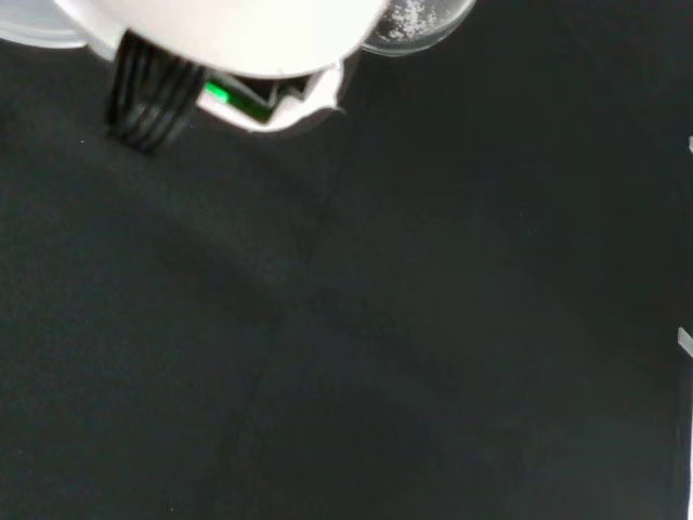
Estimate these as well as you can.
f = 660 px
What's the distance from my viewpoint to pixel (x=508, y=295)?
Approx. 51.4 cm
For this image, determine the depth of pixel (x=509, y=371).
Approx. 49.8 cm
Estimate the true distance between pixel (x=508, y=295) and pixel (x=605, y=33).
Approx. 37.0 cm
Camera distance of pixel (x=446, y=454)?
Approx. 43.6 cm
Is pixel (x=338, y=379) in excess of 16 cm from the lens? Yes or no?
Yes
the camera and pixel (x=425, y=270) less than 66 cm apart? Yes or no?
Yes
